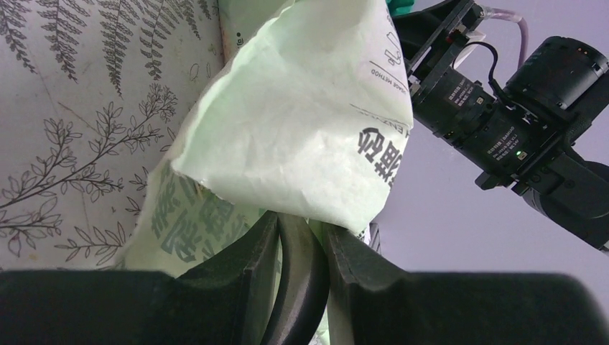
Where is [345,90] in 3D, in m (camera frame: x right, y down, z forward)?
(0.014, -0.031, 0.113)

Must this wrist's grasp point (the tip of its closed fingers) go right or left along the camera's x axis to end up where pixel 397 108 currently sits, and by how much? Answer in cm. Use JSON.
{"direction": "right", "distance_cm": 3.8}

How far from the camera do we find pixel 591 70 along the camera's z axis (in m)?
0.23

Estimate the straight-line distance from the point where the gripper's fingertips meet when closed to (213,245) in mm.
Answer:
61

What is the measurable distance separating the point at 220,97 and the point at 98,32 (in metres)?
0.07

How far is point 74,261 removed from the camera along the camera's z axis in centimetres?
10.7

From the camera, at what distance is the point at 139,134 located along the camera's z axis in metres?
0.13

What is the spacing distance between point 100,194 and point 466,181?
1.920 feet

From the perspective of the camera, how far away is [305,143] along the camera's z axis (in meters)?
0.10

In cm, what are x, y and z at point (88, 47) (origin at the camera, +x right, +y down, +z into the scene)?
(-8.2, -4.8, 11.5)

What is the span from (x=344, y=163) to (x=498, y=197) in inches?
22.10

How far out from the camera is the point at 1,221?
89 millimetres

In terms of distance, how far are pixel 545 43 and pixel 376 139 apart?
24.0 centimetres

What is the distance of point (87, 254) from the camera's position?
11.1 centimetres

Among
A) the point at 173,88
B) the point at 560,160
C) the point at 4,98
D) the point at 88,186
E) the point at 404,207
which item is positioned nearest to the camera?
the point at 4,98

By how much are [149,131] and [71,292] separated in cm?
12.1

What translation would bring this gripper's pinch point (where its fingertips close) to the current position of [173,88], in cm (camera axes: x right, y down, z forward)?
(-6.4, -6.3, 0.4)

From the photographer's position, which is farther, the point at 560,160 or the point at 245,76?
the point at 560,160

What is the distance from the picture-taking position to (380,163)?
4.46 inches

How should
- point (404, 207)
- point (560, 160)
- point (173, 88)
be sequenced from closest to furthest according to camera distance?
1. point (173, 88)
2. point (560, 160)
3. point (404, 207)

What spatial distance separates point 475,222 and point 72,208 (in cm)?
62.3

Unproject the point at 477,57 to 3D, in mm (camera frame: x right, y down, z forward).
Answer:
(285, -198, 509)

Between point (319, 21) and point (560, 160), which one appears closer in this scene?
point (319, 21)

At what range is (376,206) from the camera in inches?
4.62

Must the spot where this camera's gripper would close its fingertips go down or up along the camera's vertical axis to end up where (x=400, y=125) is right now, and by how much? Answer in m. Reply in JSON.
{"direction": "up", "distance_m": 0.038}

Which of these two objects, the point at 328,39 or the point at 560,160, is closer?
the point at 328,39

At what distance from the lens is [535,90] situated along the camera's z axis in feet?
0.81
